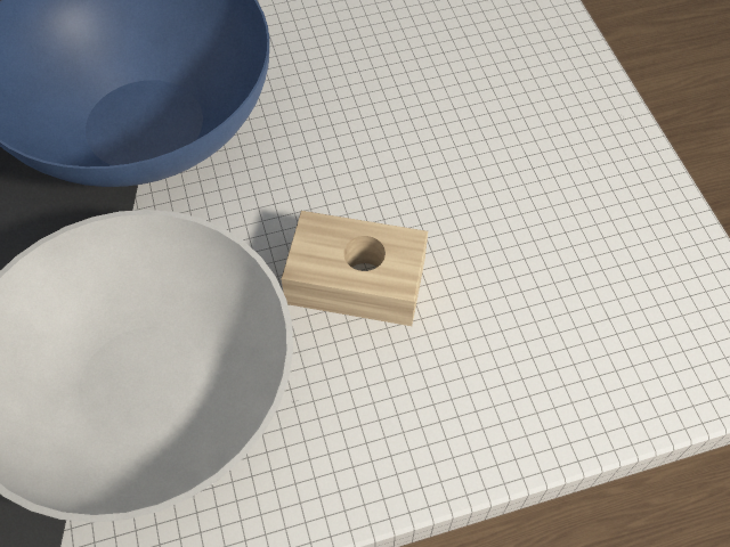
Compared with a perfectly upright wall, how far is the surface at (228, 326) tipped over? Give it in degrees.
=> 56 deg.
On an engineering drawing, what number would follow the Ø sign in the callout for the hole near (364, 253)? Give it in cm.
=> 2 centimetres.
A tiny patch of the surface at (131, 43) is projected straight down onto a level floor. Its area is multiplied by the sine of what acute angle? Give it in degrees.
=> 50 deg.
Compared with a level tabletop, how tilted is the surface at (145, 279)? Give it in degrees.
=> 40 deg.
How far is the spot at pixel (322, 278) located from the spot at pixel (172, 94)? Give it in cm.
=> 18 centimetres.
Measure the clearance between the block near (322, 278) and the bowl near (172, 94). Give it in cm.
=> 5 centimetres.
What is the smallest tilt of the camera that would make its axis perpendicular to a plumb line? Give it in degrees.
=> 59 deg.
